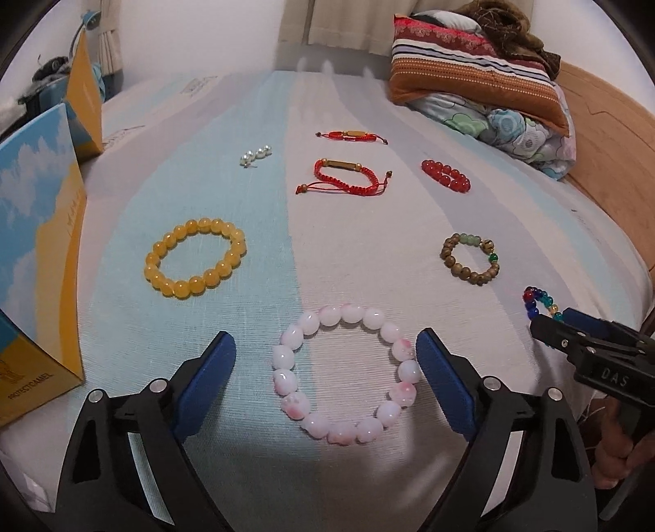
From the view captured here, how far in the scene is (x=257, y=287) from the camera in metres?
0.138

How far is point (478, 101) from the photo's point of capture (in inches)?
22.77

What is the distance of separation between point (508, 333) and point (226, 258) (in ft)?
0.641

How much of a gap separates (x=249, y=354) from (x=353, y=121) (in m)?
0.479

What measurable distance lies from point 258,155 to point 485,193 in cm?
30.1

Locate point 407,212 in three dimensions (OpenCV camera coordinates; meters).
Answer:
(0.072, -0.049, 0.209)

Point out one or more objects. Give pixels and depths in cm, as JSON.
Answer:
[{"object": "bed", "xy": [369, 254], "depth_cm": 16.6}]

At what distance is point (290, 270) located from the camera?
0.149 m

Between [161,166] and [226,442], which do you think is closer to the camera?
[226,442]

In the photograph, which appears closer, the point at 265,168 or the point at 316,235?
the point at 316,235

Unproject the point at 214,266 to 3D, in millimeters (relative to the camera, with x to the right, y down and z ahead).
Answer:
(-67, -1, 142)

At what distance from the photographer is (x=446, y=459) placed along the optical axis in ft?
0.277

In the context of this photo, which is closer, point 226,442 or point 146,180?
point 226,442

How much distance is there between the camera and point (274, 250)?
157mm

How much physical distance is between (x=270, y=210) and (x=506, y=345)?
195 mm

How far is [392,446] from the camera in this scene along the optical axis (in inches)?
3.55

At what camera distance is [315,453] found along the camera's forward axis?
8.5 cm

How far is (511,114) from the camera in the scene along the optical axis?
0.513 m
